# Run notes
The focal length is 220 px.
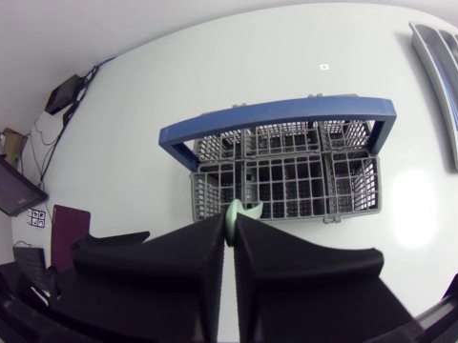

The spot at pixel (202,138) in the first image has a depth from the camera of 283 mm.
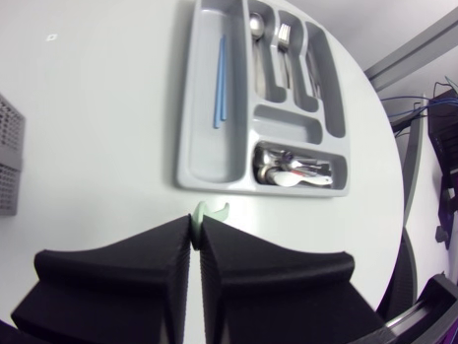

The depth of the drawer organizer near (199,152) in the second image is 298 mm.
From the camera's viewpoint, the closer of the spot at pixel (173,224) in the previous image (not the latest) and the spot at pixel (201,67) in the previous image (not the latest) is the spot at pixel (173,224) in the previous image (not the latest).
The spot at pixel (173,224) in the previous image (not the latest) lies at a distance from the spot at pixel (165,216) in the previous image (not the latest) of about 24 mm.
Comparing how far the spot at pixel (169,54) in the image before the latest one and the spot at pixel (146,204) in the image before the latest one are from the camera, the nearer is the spot at pixel (146,204) in the image before the latest one.
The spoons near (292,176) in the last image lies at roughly 316 mm from the camera.
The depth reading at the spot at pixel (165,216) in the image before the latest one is 406 mm.
